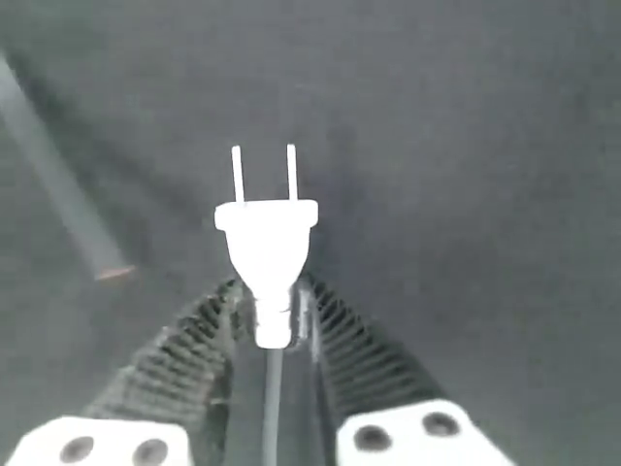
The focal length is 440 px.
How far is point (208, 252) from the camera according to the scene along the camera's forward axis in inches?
5.50

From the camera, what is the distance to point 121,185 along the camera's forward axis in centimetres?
13.2

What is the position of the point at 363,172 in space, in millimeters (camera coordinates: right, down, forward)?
(18, -17, 139)

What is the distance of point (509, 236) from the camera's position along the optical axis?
149mm

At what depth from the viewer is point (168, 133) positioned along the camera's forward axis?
0.130 m

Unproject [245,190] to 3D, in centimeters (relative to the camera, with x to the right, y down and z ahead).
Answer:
(-1.8, -1.1, 13.6)

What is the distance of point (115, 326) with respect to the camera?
0.468 ft

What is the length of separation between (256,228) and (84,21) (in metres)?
0.075

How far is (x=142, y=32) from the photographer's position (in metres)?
0.122

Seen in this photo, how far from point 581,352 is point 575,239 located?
0.146 feet

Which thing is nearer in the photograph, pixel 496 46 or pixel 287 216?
pixel 287 216

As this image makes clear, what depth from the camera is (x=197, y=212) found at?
136mm

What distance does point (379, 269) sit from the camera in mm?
147

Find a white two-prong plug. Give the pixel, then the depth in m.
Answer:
(265, 234), 0.109 m

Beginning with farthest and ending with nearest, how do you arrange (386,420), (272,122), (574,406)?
(574,406), (272,122), (386,420)

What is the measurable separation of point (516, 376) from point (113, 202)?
152mm

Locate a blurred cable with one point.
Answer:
(57, 184)

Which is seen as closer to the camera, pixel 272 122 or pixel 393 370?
pixel 393 370

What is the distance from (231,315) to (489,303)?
0.308ft
